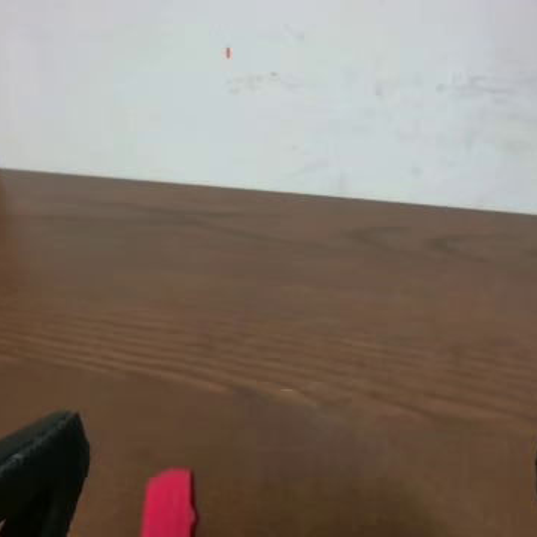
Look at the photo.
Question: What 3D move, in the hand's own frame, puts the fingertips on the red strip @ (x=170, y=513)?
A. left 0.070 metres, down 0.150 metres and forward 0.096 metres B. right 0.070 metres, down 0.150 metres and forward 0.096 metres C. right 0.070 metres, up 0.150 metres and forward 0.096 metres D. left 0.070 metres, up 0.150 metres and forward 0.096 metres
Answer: A

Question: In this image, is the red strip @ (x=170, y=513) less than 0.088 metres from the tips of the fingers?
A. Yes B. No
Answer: B

